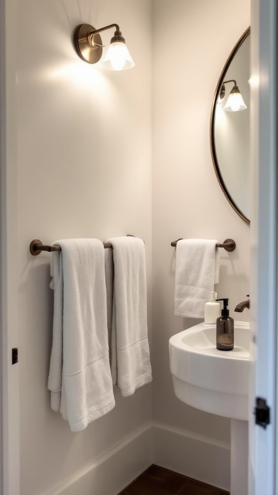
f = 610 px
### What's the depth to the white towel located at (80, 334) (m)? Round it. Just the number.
1.78

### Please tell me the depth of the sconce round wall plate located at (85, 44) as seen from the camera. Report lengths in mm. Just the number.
1923

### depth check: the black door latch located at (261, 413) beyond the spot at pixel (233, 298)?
no

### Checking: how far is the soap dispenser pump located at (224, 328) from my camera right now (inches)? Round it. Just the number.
73

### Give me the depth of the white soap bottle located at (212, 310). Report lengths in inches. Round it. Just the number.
79

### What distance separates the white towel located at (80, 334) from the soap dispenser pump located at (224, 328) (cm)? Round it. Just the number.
44

